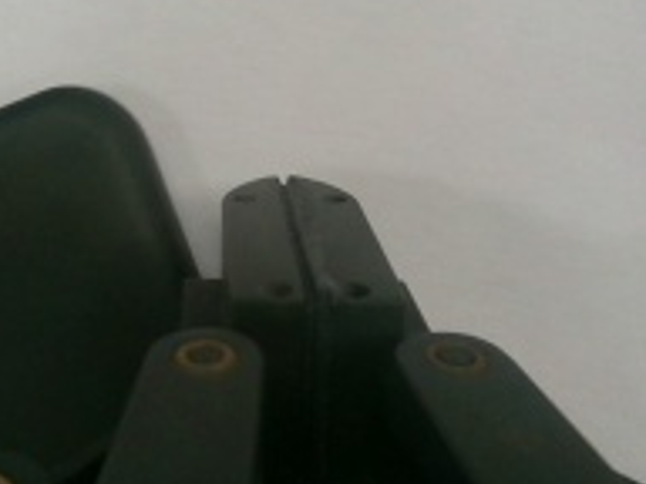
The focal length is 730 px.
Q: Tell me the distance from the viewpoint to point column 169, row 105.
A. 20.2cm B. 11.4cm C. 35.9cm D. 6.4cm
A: B
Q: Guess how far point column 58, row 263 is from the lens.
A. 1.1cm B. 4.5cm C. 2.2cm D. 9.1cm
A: D
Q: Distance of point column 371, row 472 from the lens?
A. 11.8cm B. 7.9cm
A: B
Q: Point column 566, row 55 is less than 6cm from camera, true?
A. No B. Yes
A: A
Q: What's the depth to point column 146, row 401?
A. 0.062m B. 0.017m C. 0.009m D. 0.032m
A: A
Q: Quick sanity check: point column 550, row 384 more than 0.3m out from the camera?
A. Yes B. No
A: B
